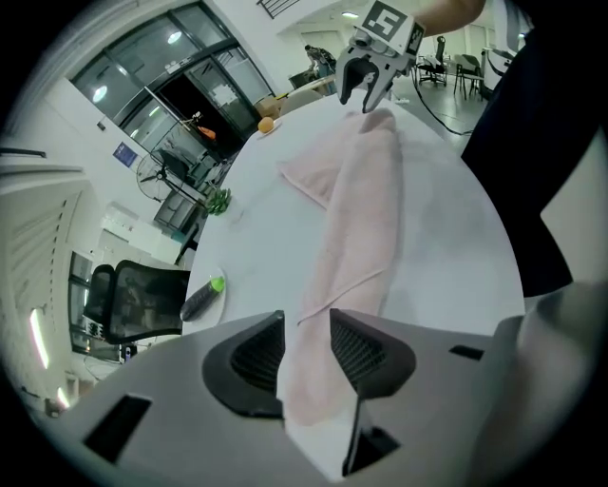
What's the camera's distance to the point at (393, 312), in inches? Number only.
5.4
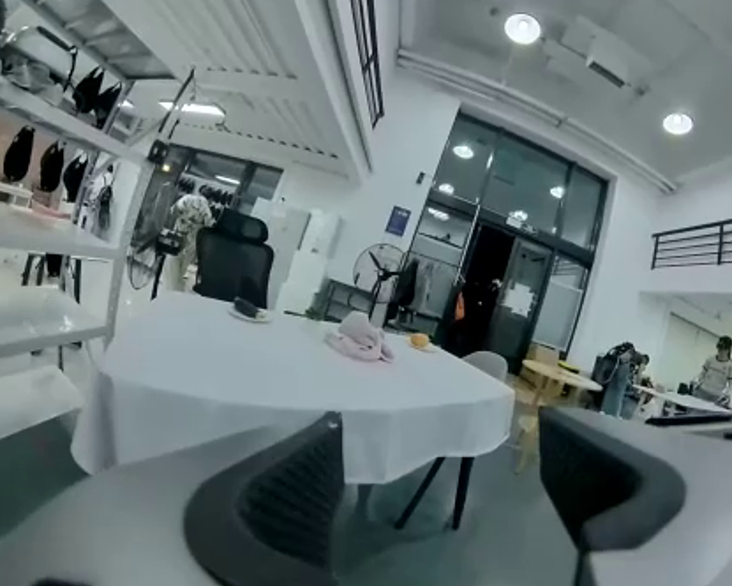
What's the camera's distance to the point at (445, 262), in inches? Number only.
164.2
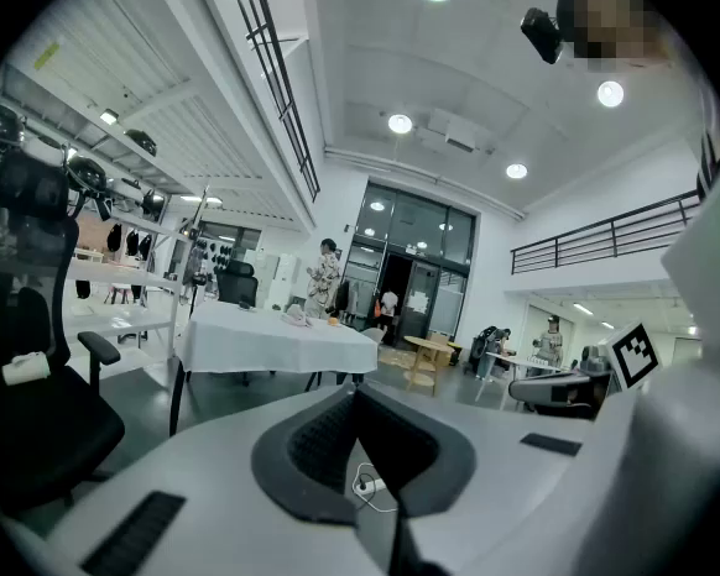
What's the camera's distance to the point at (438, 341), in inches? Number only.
171.2
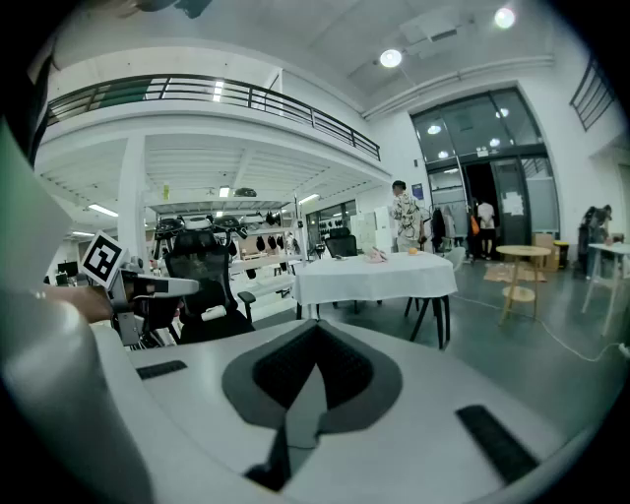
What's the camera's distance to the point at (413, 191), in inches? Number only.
134.9
